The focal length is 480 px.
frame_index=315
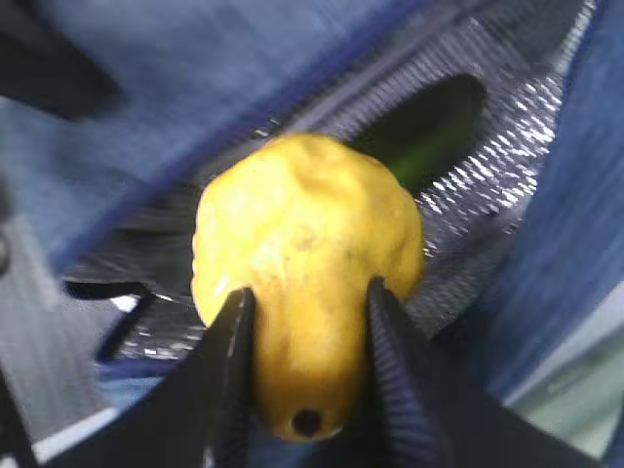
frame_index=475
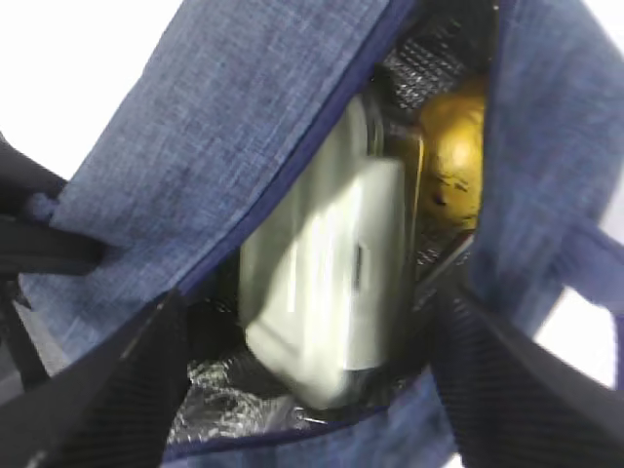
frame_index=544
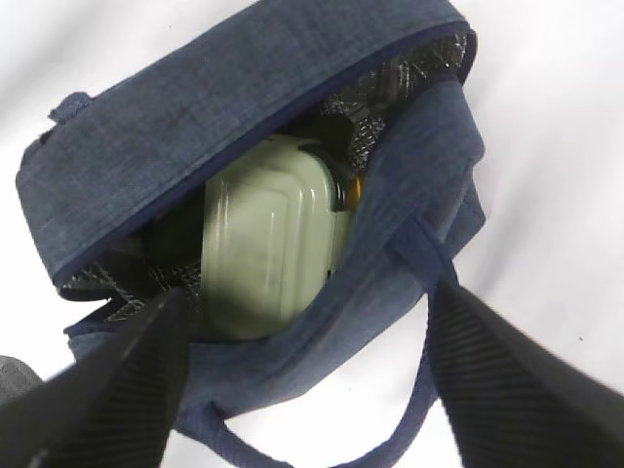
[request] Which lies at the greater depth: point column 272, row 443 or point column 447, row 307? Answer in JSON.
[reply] {"result": "point column 272, row 443"}
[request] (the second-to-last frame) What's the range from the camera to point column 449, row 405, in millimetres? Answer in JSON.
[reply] {"result_mm": 109}
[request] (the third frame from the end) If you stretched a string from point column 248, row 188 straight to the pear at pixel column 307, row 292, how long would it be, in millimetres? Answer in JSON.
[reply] {"result_mm": 30}
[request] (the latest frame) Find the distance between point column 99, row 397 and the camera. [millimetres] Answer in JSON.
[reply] {"result_mm": 73}
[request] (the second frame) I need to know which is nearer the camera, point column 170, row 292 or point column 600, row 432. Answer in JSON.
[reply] {"result": "point column 600, row 432"}
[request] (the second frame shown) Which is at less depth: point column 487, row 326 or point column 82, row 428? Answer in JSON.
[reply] {"result": "point column 82, row 428"}
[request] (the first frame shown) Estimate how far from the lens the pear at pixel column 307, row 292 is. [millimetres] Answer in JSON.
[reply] {"result_mm": 103}
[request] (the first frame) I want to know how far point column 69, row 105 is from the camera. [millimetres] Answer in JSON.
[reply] {"result_mm": 147}
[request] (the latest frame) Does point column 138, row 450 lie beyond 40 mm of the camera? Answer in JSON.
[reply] {"result": true}
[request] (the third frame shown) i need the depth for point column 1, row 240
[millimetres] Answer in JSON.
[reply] {"result_mm": 421}
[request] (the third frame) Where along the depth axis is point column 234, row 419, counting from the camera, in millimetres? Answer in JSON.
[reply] {"result_mm": 349}
